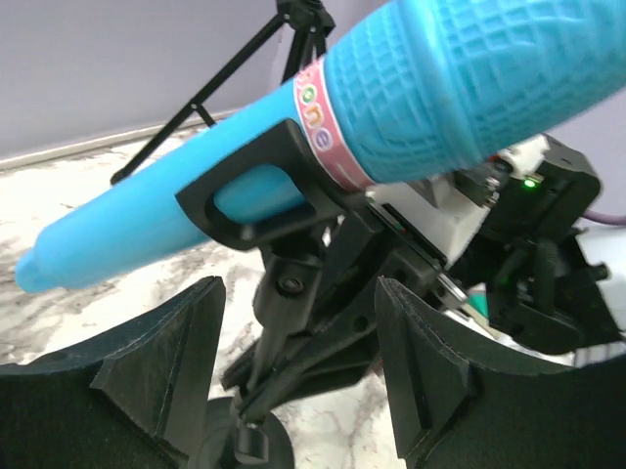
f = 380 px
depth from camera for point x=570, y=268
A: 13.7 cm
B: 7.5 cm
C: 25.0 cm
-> C
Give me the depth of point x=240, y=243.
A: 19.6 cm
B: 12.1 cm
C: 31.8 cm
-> B
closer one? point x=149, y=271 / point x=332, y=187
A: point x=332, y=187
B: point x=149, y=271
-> A
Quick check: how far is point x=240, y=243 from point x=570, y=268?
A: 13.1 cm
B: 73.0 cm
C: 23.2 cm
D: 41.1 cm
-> C
